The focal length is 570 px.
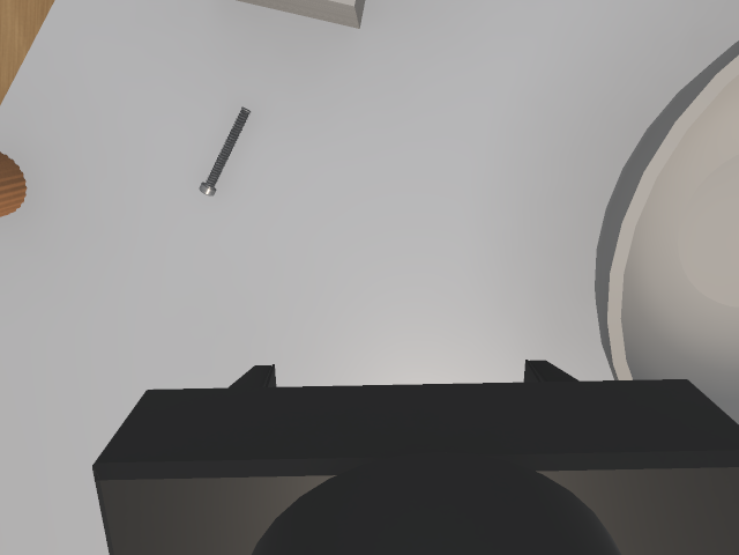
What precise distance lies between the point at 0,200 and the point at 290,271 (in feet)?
0.271

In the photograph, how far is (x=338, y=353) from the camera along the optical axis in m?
0.185

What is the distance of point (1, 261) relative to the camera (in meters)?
0.177

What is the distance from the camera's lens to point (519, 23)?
15.5cm

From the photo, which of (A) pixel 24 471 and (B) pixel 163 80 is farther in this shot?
(A) pixel 24 471

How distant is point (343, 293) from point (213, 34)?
0.083 m

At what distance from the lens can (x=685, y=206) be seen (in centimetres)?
16.5

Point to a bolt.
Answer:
[224,154]

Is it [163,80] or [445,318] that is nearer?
[163,80]

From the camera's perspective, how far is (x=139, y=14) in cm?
15.5

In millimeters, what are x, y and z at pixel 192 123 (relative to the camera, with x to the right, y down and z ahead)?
(-51, -44, 164)

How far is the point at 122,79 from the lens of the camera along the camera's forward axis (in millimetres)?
160

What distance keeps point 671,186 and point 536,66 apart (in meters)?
0.052

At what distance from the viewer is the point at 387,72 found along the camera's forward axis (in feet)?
0.522

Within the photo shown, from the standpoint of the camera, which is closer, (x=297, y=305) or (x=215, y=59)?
(x=215, y=59)

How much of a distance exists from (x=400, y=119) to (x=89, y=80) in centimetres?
8.8

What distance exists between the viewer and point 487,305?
0.589 ft

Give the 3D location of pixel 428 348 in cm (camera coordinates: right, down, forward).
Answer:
(1.9, 2.3, 18.4)
